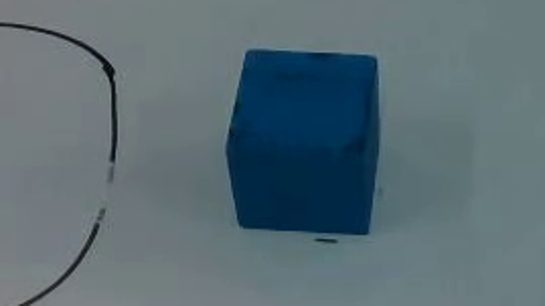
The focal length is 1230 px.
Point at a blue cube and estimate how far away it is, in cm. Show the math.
Location: (304, 122)
Endpoints: (299, 230), (307, 54)
Size in the image = √((307 − 299)² + (230 − 54)²) = 176 px
Physical size ≈ 6.6 cm
Distance from the camera = focal length × physical size ÷ size in the image = 1230 × 6.6 ÷ 176 = 46.1 cm
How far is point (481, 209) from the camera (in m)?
0.473
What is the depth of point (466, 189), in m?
0.479
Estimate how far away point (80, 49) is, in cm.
53.1
